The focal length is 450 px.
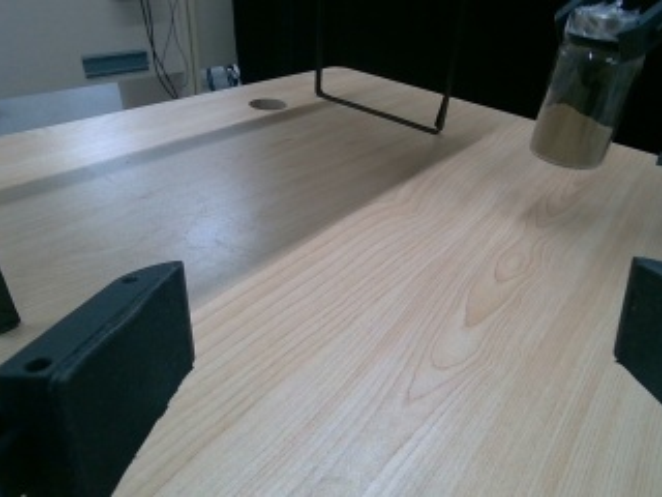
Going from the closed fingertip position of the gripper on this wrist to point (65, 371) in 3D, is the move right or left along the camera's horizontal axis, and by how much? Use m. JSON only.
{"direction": "left", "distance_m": 0.049}

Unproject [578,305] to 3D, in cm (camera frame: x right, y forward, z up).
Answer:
(18.2, 32.0, -4.2)

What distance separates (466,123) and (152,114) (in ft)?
1.382

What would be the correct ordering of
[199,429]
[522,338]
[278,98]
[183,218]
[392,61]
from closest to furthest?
[199,429]
[522,338]
[183,218]
[278,98]
[392,61]

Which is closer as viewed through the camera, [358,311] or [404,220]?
[358,311]

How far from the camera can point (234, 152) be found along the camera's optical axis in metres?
0.502

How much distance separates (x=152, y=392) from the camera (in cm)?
7.8

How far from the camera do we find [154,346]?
78 millimetres

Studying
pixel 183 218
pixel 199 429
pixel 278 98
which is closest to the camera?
pixel 199 429

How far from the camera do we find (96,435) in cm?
6.3

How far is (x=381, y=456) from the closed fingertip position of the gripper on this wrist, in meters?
0.143

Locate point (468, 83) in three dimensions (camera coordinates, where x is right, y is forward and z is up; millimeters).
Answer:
(391, 1255, 467)

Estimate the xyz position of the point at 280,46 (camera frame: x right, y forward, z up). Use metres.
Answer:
(-0.167, 1.512, 0.674)

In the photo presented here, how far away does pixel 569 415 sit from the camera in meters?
0.243

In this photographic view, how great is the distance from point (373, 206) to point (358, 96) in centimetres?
34.2

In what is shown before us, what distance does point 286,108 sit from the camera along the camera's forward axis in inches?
24.87

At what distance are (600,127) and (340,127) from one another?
311 millimetres

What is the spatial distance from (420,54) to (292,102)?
819 mm

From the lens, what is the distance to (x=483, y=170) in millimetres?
500

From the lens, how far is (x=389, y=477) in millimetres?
211

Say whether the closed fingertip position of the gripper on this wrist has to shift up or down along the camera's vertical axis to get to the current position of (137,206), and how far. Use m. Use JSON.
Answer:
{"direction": "up", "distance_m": 0.045}

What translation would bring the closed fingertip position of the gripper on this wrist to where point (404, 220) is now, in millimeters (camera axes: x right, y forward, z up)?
(51, 292, 33)

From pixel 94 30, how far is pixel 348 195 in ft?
4.559

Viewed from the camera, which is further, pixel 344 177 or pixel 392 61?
pixel 392 61

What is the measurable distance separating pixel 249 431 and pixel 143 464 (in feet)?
0.161

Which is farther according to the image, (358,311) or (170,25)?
(170,25)

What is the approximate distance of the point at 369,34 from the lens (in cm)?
140.5
